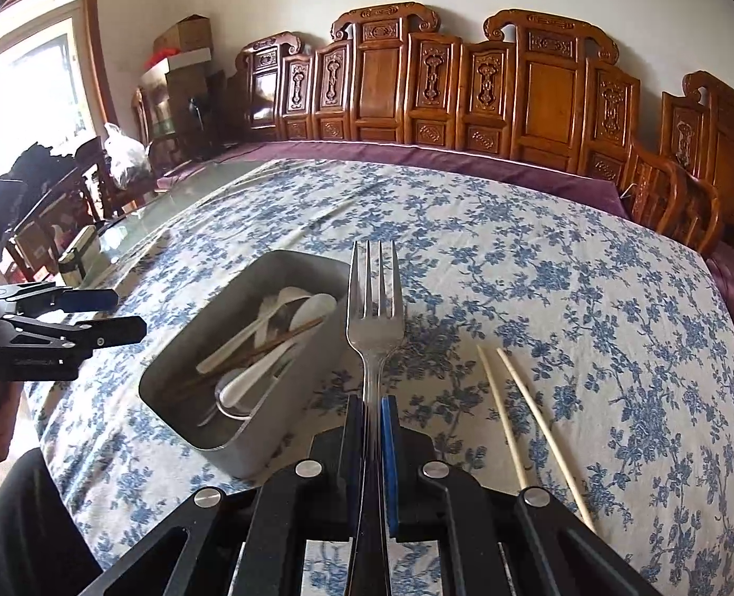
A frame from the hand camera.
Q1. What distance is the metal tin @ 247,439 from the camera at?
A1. Approximately 7.4 inches

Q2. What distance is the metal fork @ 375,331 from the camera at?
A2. Approximately 5.7 inches

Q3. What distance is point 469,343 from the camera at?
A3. Approximately 11.4 inches

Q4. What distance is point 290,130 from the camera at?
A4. Approximately 59.6 inches

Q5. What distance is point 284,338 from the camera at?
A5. Approximately 11.4 inches

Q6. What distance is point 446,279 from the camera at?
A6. Approximately 14.3 inches

